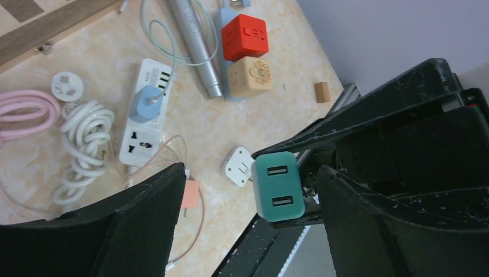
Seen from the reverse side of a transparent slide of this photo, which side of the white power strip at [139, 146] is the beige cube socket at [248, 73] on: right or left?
left
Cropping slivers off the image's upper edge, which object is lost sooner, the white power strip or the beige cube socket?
the beige cube socket
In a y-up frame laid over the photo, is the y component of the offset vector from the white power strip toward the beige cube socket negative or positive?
positive
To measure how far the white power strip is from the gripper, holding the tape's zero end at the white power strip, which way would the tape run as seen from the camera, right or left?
right
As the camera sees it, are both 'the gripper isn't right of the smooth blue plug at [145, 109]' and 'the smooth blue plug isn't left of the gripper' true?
no
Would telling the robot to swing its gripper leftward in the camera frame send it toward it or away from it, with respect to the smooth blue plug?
toward it
